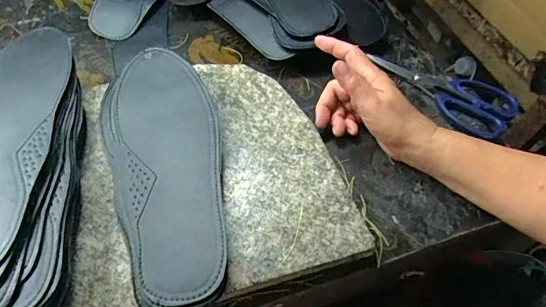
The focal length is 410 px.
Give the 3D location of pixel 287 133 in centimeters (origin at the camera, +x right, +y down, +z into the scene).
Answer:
(1.5, -2.0, 43.3)

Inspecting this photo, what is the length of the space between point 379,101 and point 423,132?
50mm

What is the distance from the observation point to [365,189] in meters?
0.42

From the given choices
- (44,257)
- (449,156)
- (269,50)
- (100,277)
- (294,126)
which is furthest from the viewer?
(269,50)

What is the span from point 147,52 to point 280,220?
23.9 centimetres

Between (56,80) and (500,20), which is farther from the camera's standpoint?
(500,20)

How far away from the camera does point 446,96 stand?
0.48 m

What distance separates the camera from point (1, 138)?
1.165 ft

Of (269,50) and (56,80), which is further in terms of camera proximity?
(269,50)

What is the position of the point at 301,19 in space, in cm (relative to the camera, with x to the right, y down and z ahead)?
(3.4, -16.1, 49.6)

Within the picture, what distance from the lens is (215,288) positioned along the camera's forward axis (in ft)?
1.01

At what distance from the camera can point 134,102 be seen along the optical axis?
1.358ft

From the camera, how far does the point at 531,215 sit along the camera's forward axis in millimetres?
374

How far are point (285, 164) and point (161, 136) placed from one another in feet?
0.41

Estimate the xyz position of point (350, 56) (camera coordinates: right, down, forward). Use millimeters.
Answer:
(78, -98, 419)

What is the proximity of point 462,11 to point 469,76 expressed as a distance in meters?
0.17

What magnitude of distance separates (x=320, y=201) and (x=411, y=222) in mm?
90

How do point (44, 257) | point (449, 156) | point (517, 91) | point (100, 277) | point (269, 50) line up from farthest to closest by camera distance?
point (517, 91), point (269, 50), point (449, 156), point (100, 277), point (44, 257)

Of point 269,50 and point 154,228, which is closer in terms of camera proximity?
point 154,228

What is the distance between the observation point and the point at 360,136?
1.488ft

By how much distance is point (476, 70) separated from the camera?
3.634 ft

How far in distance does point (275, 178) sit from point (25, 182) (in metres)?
0.22

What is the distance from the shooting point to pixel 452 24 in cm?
111.7
